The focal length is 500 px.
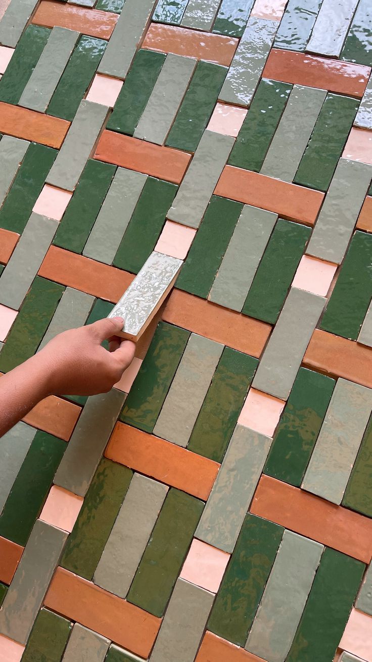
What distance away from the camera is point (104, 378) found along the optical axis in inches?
33.9

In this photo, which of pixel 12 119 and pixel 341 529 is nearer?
pixel 341 529

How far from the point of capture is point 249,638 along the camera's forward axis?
0.85 m

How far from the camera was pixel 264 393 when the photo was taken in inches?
36.4

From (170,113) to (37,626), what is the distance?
40.4 inches

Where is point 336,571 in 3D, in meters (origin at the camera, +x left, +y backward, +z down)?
(-0.26, -0.85, 0.41)

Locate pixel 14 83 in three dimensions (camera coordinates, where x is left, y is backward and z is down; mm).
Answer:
(380, -1111, -547)

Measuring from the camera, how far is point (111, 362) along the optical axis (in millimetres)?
867

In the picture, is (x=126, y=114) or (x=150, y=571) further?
(x=126, y=114)

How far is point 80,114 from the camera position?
1.07m

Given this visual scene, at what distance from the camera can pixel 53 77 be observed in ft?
3.59

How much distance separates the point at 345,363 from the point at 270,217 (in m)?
0.31

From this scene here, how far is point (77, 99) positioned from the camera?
1.08m

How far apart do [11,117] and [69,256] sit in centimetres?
35

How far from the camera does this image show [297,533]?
2.86ft

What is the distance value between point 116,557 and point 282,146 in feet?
2.75

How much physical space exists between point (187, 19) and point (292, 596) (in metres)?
1.14

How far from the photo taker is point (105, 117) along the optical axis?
1066 millimetres

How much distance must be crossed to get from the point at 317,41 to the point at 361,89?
0.13 m

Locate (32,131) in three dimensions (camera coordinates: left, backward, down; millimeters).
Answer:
(333, -1085, -430)
